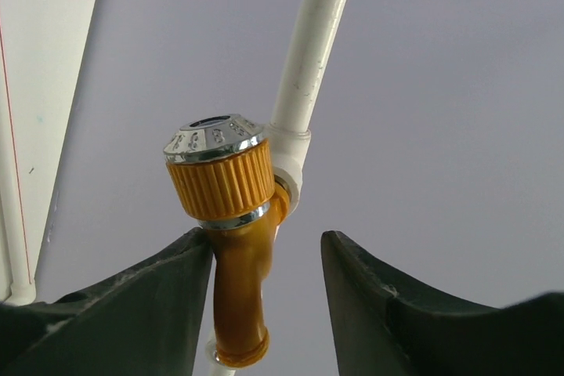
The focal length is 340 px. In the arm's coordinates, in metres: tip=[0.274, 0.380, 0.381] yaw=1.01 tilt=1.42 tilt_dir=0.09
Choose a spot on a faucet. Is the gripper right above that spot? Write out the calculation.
Faucet: pixel (244, 258)
Going straight down, the gripper lands: left of the picture
Gap right in the picture ~ -0.006 m, after correcting for the viewing angle (in raw pixels, the point is right of the landing spot)
Gap up in the picture ~ 0.022 m
Picture right, in the arm's axes = (cos(yaw), sin(yaw)) = (cos(1.01), sin(1.01)) = (0.532, 0.847)
Picture up, in the arm's axes = (-sin(yaw), cos(yaw)) = (-0.847, 0.532)
Move = gap right * picture right + gap up * picture up = -0.006 * (0.532, 0.847) + 0.022 * (-0.847, 0.532) = (-0.022, 0.007) m
Goal = tip + move = (0.274, 0.380) + (-0.022, 0.007) = (0.252, 0.387) m
Length of the move = sqrt((-0.022)**2 + 0.007**2) = 0.023 m
Lined up (within 0.02 m)? 0.023 >= 0.02, so no
